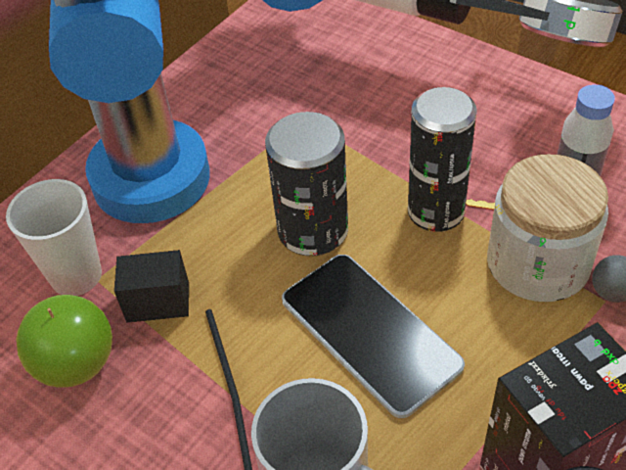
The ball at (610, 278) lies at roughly 71 centimetres from the camera.
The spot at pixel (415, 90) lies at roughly 92 centimetres from the camera.
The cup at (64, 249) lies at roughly 72 centimetres from the camera.
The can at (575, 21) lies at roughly 74 centimetres from the camera.
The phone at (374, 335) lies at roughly 72 centimetres from the camera.
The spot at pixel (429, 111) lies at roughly 71 centimetres from the camera.
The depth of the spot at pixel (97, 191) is 81 centimetres.
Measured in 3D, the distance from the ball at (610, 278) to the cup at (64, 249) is 45 centimetres.
